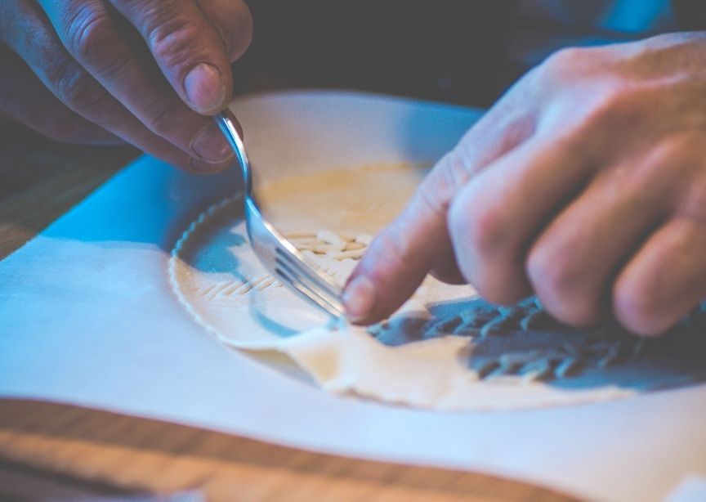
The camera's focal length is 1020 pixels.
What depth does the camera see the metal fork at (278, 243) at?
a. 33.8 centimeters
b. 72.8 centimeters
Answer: a. 33.8 centimeters
